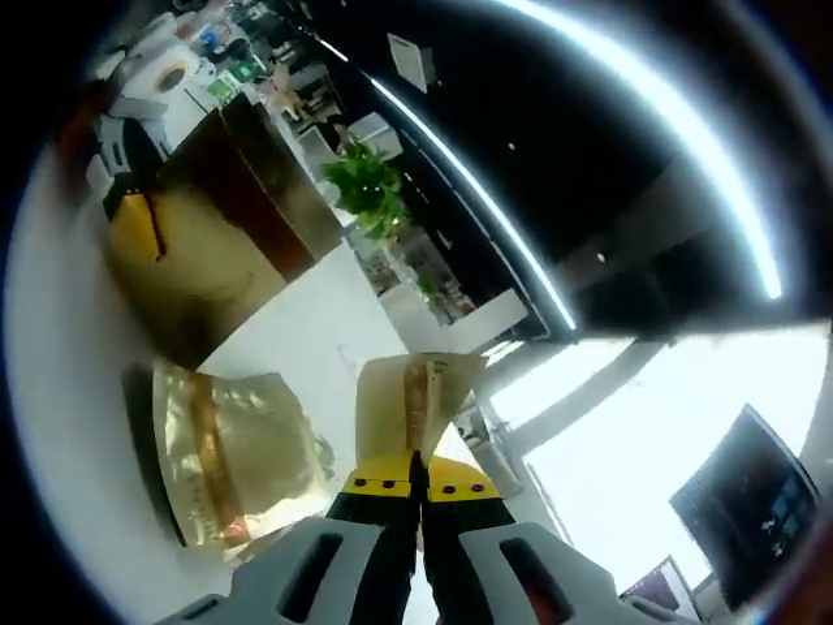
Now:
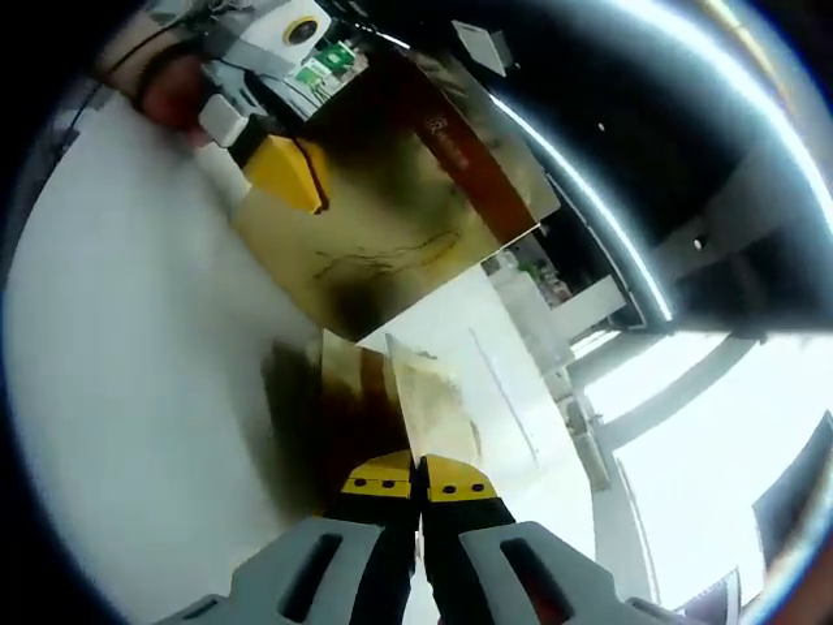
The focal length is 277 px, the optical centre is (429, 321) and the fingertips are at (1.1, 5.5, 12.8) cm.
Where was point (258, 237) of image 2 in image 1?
[123, 275]
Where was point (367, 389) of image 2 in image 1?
[195, 413]
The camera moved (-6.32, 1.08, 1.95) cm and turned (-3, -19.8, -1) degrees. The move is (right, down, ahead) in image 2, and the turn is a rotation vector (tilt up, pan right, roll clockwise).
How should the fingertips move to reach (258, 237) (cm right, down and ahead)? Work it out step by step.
Same point in image 1: (123, 275)
Lens distortion: too large to triangulate
Depth by eye ≈ 14.4 cm
Right of the camera ≈ -10.8 cm
Down from the camera ≈ -5.3 cm
Offset = (right, down, depth) - fingertips = (-10.8, -5.3, 14.4) - (1.1, 5.5, 12.8) = (-11.9, -10.8, 1.6) cm
Between the fingers? no
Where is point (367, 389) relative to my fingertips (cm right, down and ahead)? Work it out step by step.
Same point in image 1: (195, 413)
Lens distortion: too large to triangulate
Depth by eye ≈ 14.7 cm
Right of the camera ≈ -3.4 cm
Down from the camera ≈ 3.8 cm
Offset = (right, down, depth) - fingertips = (-3.4, 3.8, 14.7) - (1.1, 5.5, 12.8) = (-4.5, -1.7, 1.9) cm
Between the fingers? no
